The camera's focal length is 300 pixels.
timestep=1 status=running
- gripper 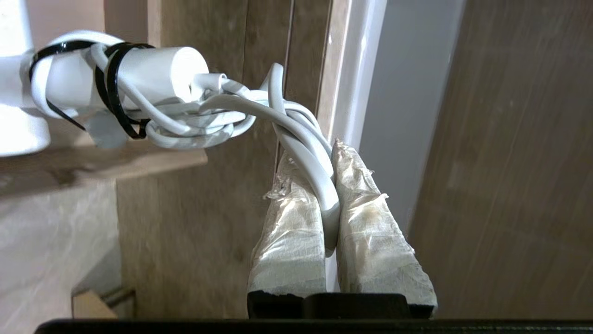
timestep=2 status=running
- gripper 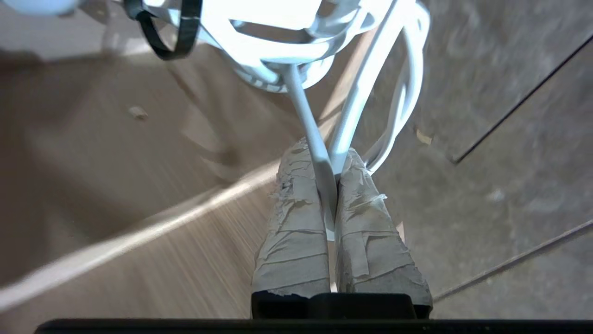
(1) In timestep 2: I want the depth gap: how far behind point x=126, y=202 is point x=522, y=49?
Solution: About 2.1 inches.
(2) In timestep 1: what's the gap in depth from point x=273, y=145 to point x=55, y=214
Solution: About 9.4 inches.
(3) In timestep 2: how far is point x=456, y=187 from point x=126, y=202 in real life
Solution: About 9.9 inches.
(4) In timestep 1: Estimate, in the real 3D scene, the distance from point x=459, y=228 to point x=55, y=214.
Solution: About 50.1 inches.
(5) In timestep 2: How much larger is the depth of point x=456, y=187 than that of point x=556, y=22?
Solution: About 3.2 inches.
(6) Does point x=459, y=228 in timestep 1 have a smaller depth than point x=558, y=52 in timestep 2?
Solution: No.
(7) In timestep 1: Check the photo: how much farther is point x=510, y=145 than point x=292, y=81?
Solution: About 22.5 inches.
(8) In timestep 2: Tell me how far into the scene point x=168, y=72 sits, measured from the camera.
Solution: About 7.8 inches.
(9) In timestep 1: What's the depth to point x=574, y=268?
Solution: About 37.9 inches.
